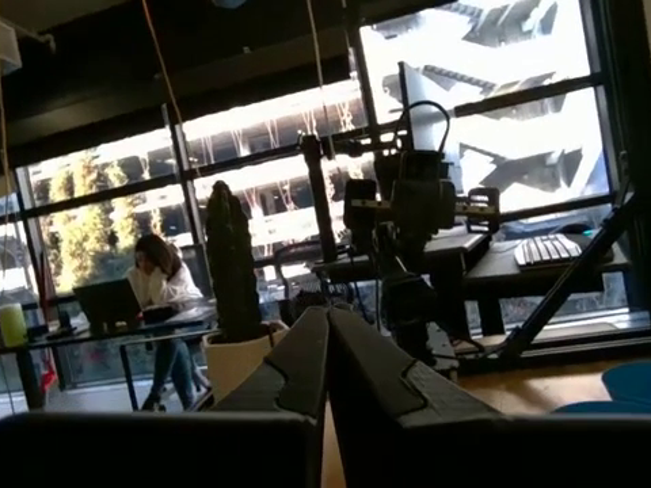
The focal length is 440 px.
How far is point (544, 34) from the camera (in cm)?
286.8
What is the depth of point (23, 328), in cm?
233.1
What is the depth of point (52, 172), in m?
3.548
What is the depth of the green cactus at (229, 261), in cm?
63.1
